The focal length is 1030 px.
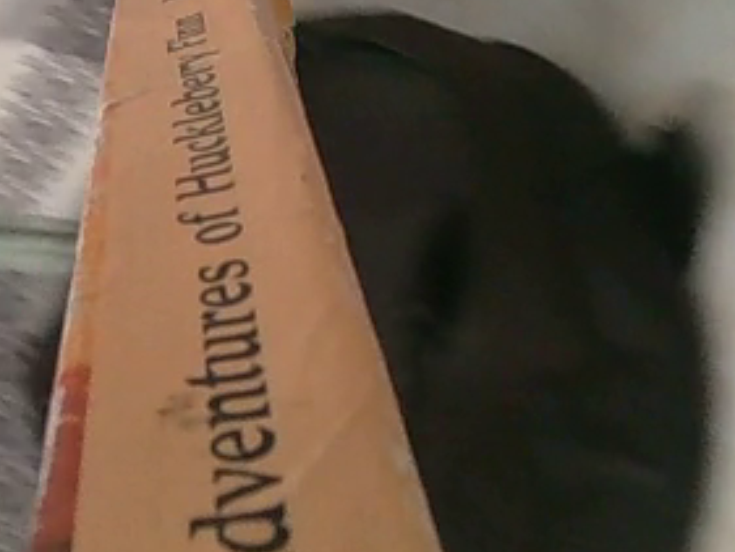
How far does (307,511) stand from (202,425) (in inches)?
0.43

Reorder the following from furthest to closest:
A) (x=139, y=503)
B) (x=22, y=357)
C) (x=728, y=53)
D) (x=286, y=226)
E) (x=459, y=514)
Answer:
(x=22, y=357) > (x=728, y=53) > (x=459, y=514) > (x=286, y=226) > (x=139, y=503)

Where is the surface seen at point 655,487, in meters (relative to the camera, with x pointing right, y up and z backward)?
(0.096, -0.071, -0.359)

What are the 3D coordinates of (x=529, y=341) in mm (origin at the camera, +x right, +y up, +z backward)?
(51, -21, -340)

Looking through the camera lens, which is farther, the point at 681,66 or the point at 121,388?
the point at 681,66

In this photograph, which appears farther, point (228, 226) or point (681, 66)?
point (681, 66)

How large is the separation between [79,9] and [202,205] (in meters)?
0.662

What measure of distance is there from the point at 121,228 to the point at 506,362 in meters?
0.255

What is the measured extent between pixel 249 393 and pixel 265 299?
10 millimetres

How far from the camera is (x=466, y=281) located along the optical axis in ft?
1.075

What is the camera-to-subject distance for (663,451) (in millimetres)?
361

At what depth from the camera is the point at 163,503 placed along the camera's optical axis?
0.067 meters

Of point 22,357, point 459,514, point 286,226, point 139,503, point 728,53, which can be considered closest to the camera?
point 139,503

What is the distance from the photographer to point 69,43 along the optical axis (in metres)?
0.734

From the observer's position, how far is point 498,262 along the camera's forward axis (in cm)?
33.1

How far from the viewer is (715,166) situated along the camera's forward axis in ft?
1.226

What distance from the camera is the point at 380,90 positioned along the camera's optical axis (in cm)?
35.1

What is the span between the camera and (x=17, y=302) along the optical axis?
941 millimetres

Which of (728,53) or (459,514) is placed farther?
(728,53)

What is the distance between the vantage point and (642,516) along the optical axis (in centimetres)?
35.7

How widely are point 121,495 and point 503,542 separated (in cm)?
28.2

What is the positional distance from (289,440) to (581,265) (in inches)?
11.58

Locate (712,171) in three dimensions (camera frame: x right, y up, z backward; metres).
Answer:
(0.120, 0.037, -0.375)
